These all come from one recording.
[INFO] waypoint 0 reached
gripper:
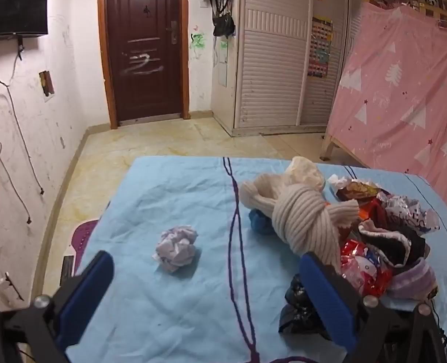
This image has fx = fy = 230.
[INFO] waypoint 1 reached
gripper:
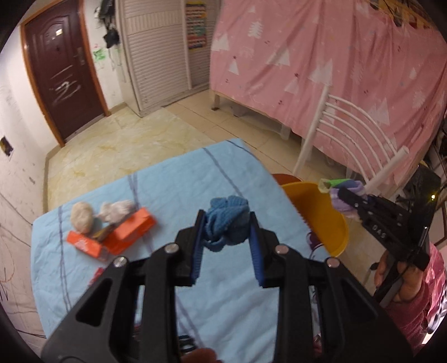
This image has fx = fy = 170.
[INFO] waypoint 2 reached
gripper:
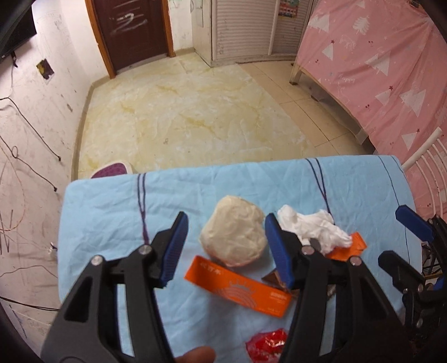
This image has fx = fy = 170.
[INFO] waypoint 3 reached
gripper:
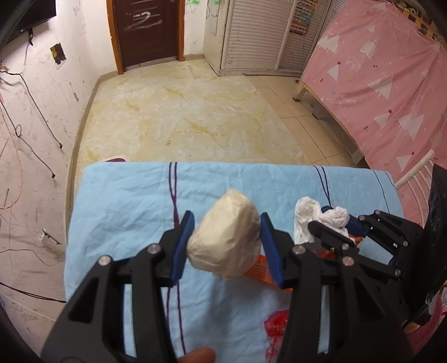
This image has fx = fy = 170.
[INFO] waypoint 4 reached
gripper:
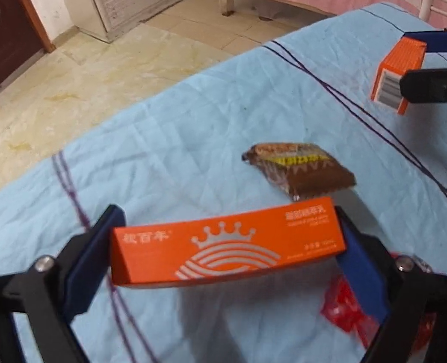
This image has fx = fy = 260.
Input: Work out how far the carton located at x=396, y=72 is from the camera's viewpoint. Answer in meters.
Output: 0.11
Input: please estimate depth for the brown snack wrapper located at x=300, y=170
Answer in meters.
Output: 0.12
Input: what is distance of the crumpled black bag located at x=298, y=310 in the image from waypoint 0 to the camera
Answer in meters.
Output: 0.13
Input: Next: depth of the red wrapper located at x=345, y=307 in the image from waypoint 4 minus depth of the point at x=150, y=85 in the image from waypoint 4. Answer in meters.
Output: -1.21
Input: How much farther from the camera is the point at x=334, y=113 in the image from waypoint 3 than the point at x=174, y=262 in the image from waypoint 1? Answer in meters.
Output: 1.14
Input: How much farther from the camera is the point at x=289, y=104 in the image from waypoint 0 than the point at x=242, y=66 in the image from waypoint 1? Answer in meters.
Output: 0.87
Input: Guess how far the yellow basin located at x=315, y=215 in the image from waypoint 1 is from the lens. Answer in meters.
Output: 0.48
